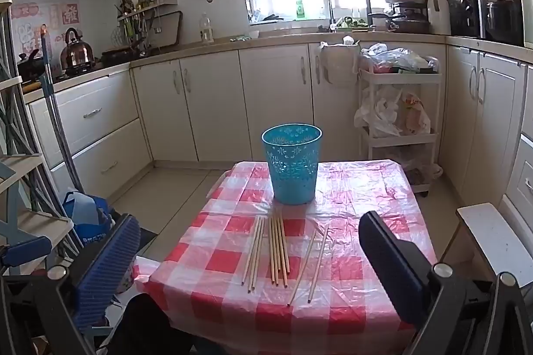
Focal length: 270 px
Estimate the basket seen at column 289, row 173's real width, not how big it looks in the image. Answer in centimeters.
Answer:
10.8 cm or so.
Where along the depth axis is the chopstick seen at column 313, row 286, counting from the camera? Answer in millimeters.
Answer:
374 mm, roughly.
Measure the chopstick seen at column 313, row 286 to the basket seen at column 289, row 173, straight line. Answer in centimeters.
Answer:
Approximately 25.5 cm.
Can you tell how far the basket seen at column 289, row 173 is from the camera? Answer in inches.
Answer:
Approximately 22.3 in.
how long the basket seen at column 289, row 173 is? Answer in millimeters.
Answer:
Approximately 193 mm.
